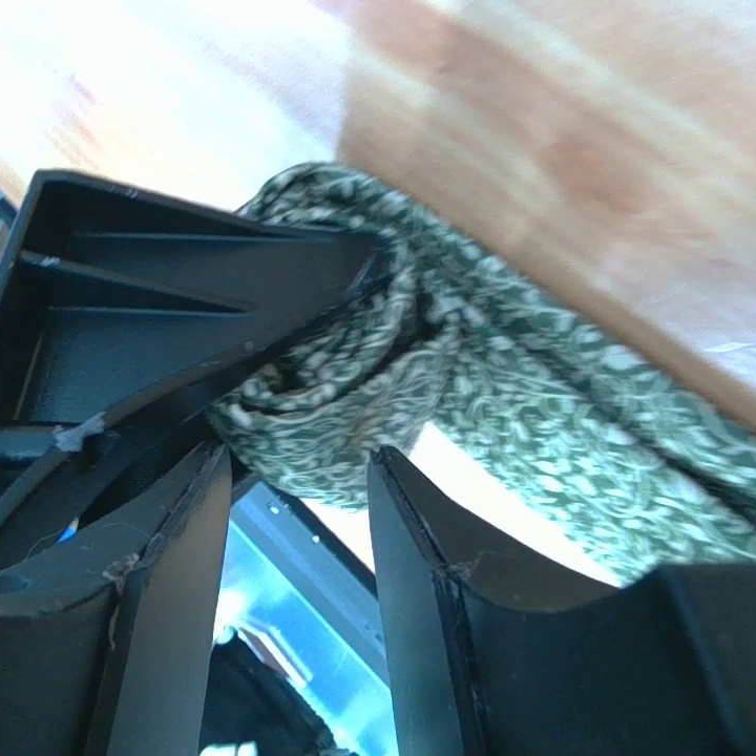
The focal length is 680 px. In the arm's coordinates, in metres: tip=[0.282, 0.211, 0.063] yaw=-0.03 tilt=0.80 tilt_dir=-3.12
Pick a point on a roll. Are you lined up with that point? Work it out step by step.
Roll: pixel (344, 371)
Where the gripper would land if lowered straight down: (442, 329)
Error right in the picture ≈ -0.003 m
Error up in the picture ≈ 0.010 m (measured in the arm's xy plane; from this camera angle, the point appears below the landing spot)
Picture right, in the arm's axes = (cos(yaw), sin(yaw)) = (cos(-0.03), sin(-0.03)) = (1.000, -0.030)
Picture up, in the arm's axes = (-sin(yaw), cos(yaw)) = (0.030, 1.000)
Move = error right × picture right + error up × picture up = -0.003 × (1.000, -0.030) + 0.010 × (0.030, 1.000) = (-0.003, 0.010) m
Goal = tip + move = (0.282, 0.211) + (-0.003, 0.010) = (0.279, 0.221) m
Length of the move = √((-0.003)² + 0.010²) = 0.010 m
Lined up (within 0.02 m)? 0.010 < 0.02, so yes
